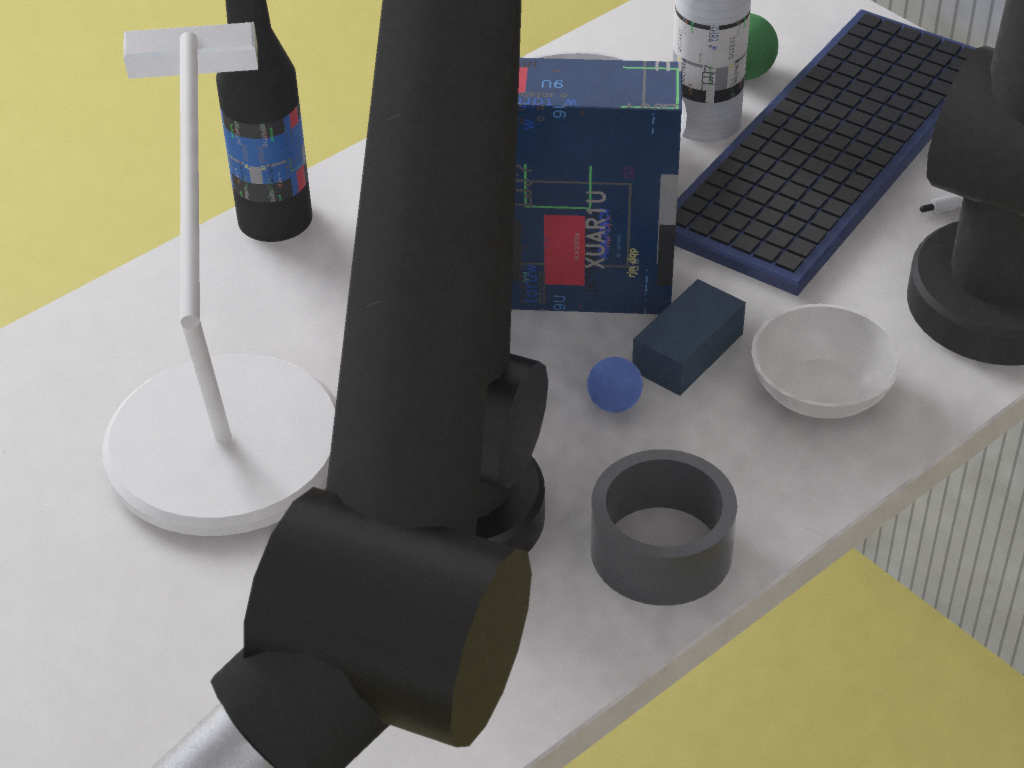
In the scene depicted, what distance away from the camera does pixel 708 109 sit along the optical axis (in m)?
1.57

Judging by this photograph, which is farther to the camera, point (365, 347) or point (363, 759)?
point (363, 759)

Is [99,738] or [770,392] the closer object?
[99,738]

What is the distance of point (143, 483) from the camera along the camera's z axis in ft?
4.28

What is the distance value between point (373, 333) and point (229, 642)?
472 millimetres

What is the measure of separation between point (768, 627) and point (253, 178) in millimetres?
955

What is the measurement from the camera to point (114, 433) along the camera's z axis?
133.8cm

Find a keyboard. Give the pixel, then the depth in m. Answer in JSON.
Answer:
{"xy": [821, 152], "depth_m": 1.552}

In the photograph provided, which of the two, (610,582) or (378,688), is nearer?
(378,688)

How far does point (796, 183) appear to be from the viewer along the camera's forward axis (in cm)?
152.7

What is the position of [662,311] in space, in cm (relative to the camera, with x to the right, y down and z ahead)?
(11.3, -5.4, 143.9)

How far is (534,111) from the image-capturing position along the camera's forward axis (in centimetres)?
131.7

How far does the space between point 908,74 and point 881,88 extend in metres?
0.03

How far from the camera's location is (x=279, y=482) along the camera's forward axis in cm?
130.3

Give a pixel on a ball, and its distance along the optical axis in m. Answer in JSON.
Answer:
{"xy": [614, 384], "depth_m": 1.342}

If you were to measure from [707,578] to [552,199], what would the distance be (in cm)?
30.6

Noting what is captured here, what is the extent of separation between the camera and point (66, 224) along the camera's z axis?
106.06 inches

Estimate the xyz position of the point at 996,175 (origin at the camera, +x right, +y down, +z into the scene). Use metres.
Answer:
(0.330, -0.142, 1.304)

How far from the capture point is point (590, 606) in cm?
124.4
